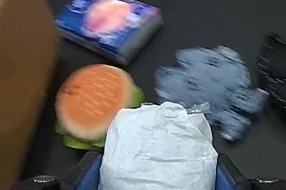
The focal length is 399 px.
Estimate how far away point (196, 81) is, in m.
0.26
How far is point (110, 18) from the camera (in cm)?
30.9
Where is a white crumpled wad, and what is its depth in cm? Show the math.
Position in the image: (157, 167)
Edge pixels: (102, 157), (216, 169)
Apparent size = √((216 - 102)² + (169 - 157)²) = 115 px
True size ≈ 3.6 cm
Distance from the camera = focal length × true size / apparent size = 399 × 3.6 / 115 = 12.5 cm
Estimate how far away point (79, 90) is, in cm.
25.8
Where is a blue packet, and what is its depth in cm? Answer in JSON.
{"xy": [109, 23], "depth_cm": 30.6}
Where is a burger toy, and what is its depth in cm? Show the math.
Position in the image: (93, 98)
Edge pixels: (62, 135), (122, 70)
Apparent size = √((122 - 62)² + (135 - 70)²) = 88 px
True size ≈ 5.9 cm
Distance from the camera = focal length × true size / apparent size = 399 × 5.9 / 88 = 26.8 cm
